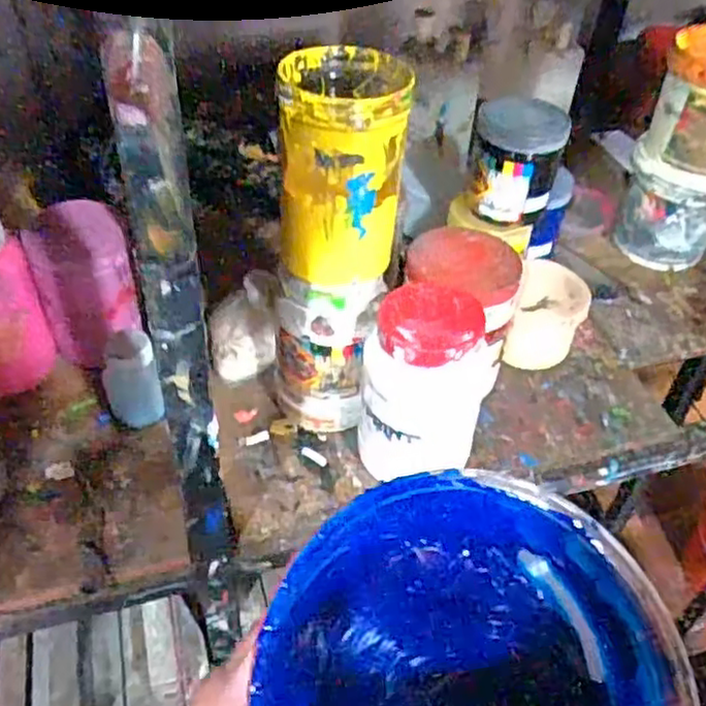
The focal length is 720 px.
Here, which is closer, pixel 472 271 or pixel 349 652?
pixel 349 652

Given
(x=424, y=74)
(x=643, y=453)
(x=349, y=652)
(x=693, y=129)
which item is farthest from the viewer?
(x=424, y=74)

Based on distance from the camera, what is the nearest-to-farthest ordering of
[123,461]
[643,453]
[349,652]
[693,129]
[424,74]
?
[349,652], [123,461], [643,453], [693,129], [424,74]

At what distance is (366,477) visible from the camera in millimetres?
630

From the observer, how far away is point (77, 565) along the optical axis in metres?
0.56

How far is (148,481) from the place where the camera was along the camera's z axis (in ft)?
1.97

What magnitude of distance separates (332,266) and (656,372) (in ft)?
1.30

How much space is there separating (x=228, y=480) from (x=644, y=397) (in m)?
0.42

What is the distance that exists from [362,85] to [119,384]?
323mm

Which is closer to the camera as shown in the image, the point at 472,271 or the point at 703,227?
the point at 472,271

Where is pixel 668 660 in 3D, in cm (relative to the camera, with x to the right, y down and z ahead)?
(8.3, 8.1, 19.1)

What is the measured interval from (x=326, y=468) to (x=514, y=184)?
32.4cm

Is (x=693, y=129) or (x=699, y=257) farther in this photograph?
(x=699, y=257)

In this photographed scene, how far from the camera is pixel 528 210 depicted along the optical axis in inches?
28.64

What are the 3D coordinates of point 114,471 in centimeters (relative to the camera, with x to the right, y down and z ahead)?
(-20.2, 10.0, 61.2)

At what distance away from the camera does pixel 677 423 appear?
712 mm

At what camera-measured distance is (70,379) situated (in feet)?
2.27

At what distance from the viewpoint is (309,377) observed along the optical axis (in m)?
0.61

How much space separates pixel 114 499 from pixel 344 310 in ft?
0.80

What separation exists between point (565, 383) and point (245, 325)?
12.62 inches

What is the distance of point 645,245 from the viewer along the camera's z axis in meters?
0.87

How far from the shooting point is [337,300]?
567 millimetres

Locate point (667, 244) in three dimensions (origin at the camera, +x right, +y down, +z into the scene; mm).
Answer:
(370, -128, 851)
